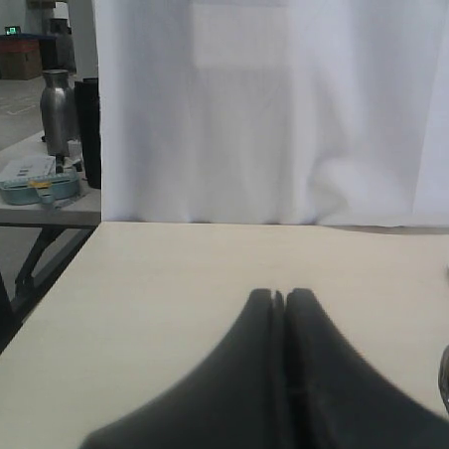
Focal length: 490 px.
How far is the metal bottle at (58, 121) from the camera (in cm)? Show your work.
Actual size ~ 18.3 cm
Opposite edges: (55, 70), (61, 156)
Size in pixels = sqrt((61 - 55)**2 + (156 - 70)**2) = 86 px
Distance from the camera = focal length * actual size / size in pixels = 490 * 18.3 / 86 = 104.3 cm
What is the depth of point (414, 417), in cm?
6.5
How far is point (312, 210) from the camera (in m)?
0.716
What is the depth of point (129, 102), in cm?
65.4
